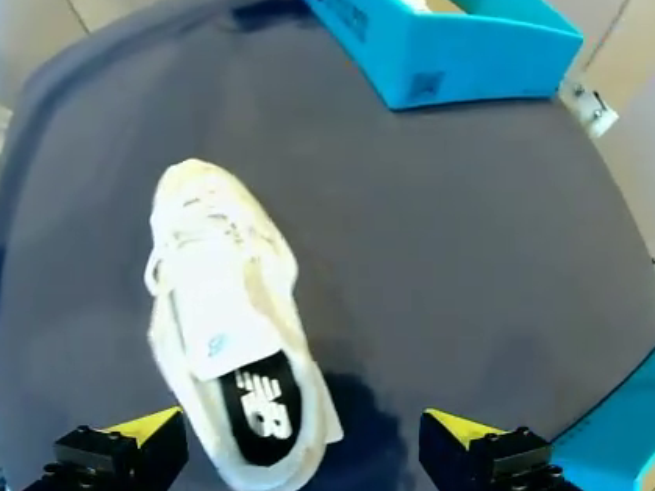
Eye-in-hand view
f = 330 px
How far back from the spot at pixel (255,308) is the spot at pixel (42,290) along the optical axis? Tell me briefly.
10.5 cm.

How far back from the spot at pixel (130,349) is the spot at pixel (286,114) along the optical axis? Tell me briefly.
10.2 cm.

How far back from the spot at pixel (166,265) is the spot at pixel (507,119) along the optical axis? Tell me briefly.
18.2 cm.

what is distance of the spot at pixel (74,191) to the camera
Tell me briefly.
Estimated at 33.7 cm.

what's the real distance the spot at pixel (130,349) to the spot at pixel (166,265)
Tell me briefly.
approx 13.7 cm

